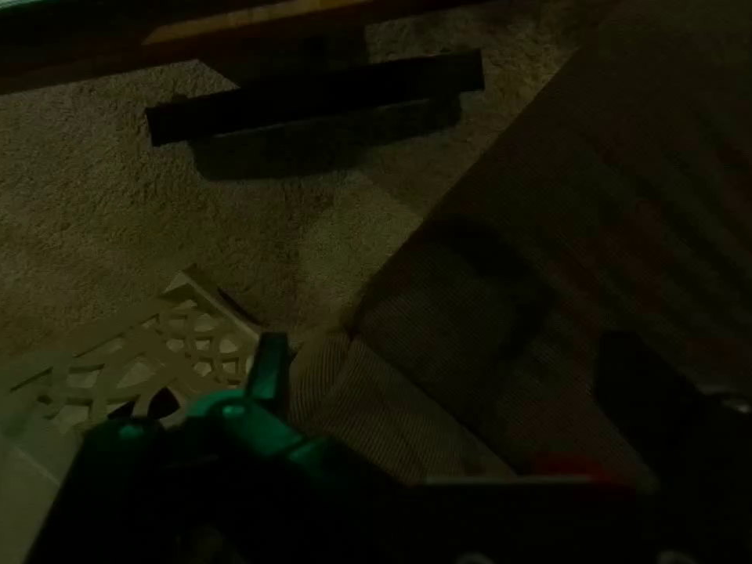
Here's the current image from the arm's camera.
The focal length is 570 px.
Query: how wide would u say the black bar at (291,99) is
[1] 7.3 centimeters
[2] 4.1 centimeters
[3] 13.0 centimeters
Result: [1] 7.3 centimeters
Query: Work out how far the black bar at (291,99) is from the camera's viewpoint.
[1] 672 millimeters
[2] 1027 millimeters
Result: [2] 1027 millimeters
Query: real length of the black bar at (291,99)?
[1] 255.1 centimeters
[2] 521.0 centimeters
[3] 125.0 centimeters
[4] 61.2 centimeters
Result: [4] 61.2 centimeters
